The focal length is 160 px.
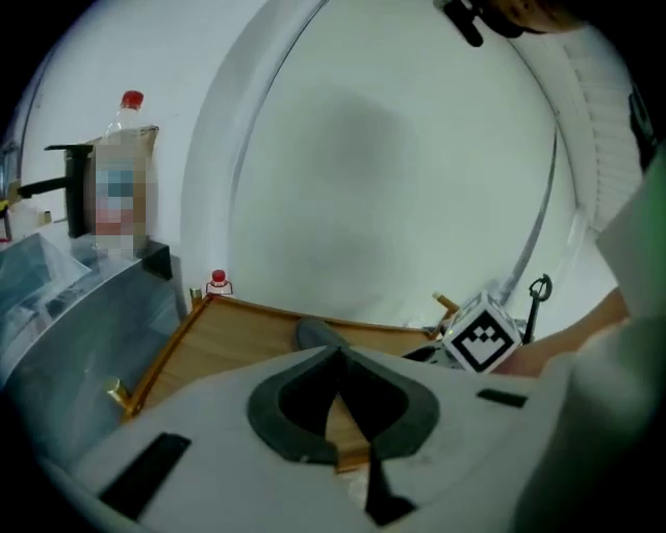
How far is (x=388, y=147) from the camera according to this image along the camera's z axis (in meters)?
0.373

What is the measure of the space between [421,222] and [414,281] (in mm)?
242

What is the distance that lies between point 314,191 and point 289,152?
119 millimetres

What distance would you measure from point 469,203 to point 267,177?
74.2 centimetres

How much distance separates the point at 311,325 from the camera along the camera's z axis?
0.312 meters

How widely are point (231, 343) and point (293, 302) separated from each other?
0.914ft

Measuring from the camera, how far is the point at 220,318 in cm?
26.9

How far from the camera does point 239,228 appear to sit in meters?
0.382

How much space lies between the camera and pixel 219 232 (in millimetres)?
346

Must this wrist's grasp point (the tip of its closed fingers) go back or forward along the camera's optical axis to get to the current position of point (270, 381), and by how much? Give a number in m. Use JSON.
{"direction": "back", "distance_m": 0.053}

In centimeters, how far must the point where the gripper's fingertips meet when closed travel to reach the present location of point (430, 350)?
18.1

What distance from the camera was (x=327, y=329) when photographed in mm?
309

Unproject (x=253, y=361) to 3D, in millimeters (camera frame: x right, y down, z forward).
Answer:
(-139, 163, 223)

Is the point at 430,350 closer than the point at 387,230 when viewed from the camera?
Yes

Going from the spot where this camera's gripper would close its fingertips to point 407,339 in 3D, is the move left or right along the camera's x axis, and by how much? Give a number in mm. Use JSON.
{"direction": "right", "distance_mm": 202}

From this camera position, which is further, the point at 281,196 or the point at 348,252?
the point at 348,252

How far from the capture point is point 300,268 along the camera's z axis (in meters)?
0.467

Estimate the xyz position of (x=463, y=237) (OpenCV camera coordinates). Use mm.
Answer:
(562, -122, 570)

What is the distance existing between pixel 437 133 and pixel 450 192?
0.209 metres

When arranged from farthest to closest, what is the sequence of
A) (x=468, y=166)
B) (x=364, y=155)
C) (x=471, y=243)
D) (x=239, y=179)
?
1. (x=471, y=243)
2. (x=468, y=166)
3. (x=364, y=155)
4. (x=239, y=179)

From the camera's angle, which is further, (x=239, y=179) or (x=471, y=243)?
(x=471, y=243)

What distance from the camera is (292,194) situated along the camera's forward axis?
379 millimetres

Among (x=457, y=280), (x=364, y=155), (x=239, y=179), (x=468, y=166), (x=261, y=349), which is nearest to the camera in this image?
(x=261, y=349)

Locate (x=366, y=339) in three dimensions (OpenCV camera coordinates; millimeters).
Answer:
(79, 187, 368)

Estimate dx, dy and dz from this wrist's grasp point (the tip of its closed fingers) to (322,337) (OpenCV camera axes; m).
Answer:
(-0.033, 0.083, 0.169)

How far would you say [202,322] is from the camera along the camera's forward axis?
239 millimetres

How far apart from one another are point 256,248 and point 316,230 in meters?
0.179
